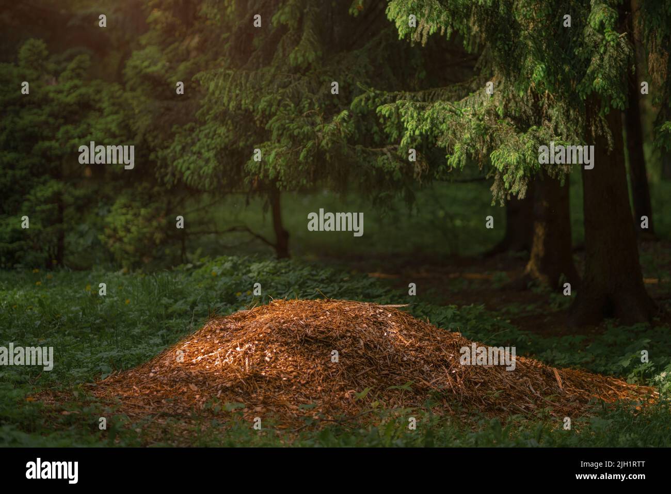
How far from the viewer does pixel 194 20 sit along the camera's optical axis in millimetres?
12773

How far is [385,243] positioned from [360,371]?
15.2m

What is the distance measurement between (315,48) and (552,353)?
18.5ft

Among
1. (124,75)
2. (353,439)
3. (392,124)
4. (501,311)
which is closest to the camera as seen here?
(353,439)

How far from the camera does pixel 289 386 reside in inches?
250

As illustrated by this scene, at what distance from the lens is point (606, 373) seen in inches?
317

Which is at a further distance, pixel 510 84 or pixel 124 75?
pixel 124 75

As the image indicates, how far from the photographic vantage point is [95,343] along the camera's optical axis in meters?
7.92

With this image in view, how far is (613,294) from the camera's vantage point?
1005 cm

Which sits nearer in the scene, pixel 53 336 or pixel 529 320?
pixel 53 336

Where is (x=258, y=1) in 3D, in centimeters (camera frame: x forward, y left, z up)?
(1118, 124, 397)

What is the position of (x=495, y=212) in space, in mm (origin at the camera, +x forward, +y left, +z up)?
(23828, -5502, 1191)

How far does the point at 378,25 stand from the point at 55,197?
6831 mm

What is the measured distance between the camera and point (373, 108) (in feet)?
34.1

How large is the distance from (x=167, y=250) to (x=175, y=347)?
6417mm

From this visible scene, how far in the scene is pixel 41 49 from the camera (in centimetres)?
1348

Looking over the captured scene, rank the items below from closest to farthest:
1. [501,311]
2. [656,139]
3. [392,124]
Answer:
[656,139] < [392,124] < [501,311]

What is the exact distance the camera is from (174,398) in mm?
6074

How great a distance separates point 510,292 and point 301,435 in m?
8.26

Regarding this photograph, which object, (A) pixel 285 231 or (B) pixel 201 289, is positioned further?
(A) pixel 285 231

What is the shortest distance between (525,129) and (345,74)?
327 centimetres

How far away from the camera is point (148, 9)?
13305mm

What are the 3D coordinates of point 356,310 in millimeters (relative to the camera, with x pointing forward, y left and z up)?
(7484, -226, -687)
